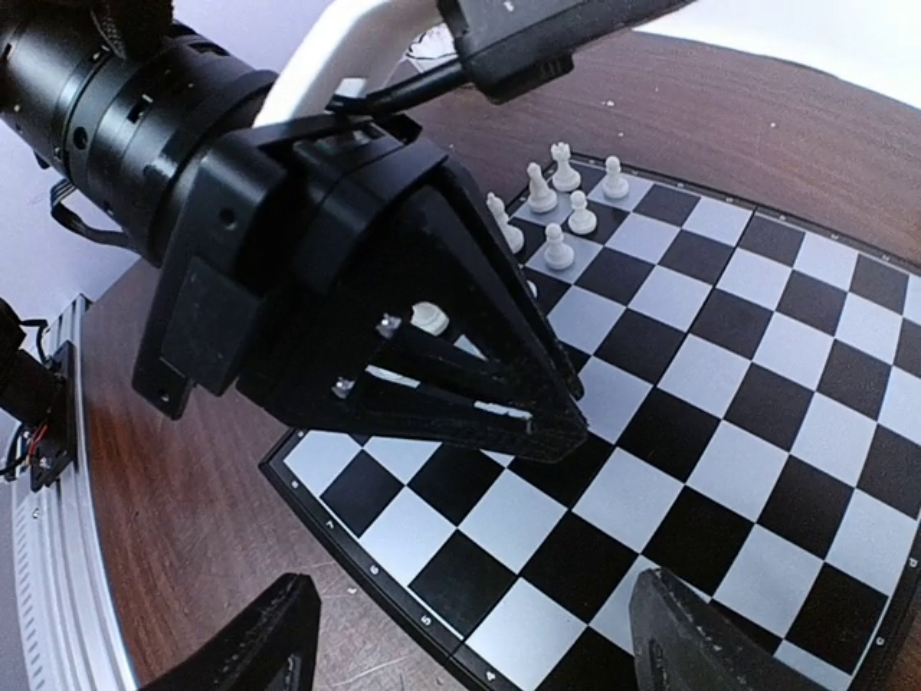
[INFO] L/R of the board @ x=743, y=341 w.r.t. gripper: Right.
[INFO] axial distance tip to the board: 114 millimetres.
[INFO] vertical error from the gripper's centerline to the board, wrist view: Up 10 millimetres.
